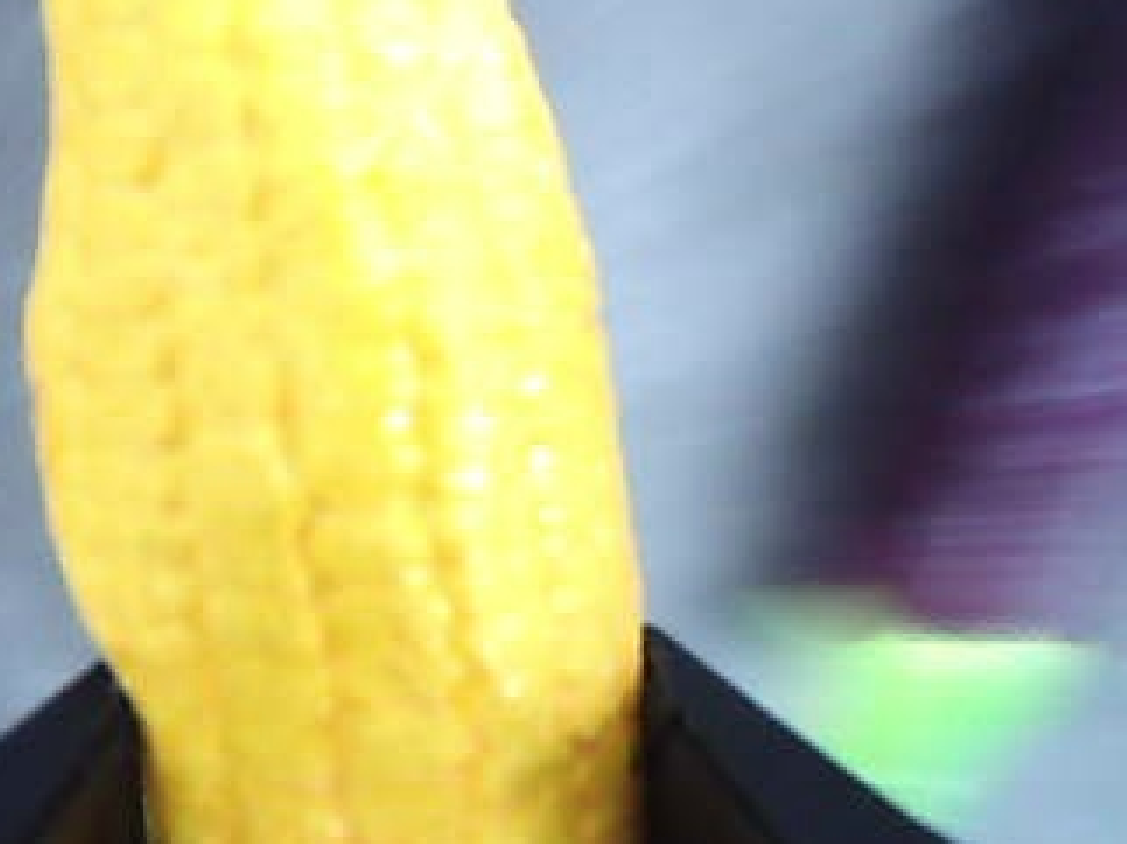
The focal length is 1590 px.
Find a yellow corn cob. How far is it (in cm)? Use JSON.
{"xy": [327, 432], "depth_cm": 11.9}
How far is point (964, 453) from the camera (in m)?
0.196
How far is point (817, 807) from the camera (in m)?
0.117
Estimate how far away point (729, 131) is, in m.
0.203
